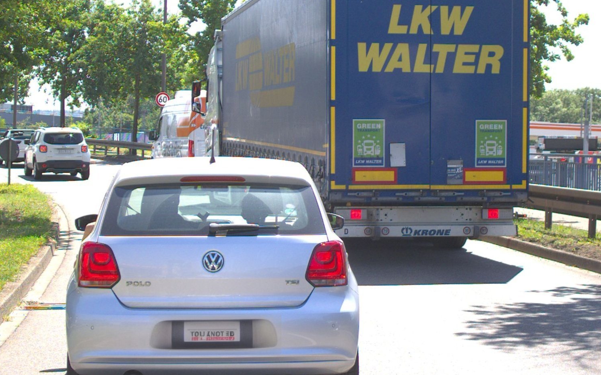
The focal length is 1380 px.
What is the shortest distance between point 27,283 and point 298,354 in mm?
7038

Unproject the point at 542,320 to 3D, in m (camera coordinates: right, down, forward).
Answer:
(2.12, 1.16, 12.18)

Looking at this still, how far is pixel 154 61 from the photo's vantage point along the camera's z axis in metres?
59.9

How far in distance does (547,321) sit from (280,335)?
214 inches

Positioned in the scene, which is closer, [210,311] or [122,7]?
[210,311]

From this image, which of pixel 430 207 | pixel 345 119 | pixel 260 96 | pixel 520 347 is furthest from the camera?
pixel 260 96

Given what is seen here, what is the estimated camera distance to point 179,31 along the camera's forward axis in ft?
164

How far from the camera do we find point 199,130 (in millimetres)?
38855

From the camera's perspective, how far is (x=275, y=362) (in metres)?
7.25

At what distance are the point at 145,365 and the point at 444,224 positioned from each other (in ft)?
34.0

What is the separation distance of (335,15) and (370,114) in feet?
4.41

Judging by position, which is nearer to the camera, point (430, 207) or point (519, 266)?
point (519, 266)

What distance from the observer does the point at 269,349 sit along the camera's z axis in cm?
723

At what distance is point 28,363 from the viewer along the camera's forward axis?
9.77 meters

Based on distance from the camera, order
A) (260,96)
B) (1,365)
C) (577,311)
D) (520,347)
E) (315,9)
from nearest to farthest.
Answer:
(1,365), (520,347), (577,311), (315,9), (260,96)

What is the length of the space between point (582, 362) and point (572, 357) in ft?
0.48

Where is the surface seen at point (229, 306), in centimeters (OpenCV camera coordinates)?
(-38, 63, 732)

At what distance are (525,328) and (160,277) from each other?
16.9 ft

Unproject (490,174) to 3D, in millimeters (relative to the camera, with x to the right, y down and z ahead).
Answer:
(2350, -165, 17079)

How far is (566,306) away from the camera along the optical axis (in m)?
13.2

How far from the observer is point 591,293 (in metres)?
14.4

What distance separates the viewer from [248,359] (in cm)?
723
